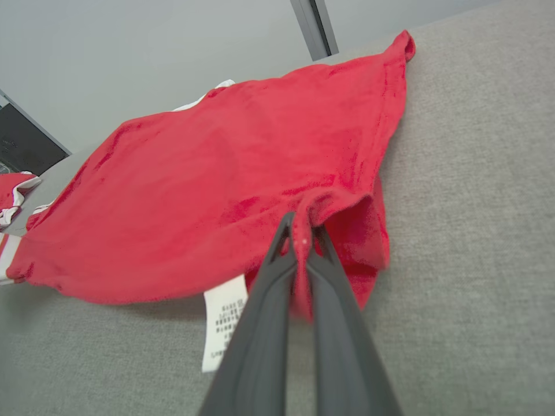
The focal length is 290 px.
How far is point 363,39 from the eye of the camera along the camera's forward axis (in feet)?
1.927

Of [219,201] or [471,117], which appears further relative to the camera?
[219,201]

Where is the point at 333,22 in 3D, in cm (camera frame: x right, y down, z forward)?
(11.9, -39.6, 57.9)

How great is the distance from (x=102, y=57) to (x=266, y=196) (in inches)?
32.81

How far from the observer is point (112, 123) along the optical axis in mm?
935

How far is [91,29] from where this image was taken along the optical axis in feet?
2.332

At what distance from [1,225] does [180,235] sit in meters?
0.401

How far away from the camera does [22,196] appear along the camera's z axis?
500 mm

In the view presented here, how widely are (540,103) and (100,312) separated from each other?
325mm

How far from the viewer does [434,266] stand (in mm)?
125

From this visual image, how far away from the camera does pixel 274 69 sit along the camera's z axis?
682mm

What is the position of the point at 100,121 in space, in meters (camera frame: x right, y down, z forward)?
(-0.567, -0.281, 0.944)

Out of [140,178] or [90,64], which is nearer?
[140,178]

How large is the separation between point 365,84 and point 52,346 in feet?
1.030

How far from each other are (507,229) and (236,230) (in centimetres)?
14.1

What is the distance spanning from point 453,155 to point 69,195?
42.6 cm

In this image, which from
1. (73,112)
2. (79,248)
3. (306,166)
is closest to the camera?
(306,166)

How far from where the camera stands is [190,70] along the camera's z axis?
0.737 metres

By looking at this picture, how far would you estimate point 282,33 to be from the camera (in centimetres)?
61.7

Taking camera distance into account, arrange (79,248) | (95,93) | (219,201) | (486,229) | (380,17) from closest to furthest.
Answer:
(486,229), (219,201), (79,248), (380,17), (95,93)

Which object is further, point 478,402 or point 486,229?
point 486,229

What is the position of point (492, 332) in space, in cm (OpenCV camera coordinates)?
(8.5, 5.0, 10.2)

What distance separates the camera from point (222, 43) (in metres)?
0.665
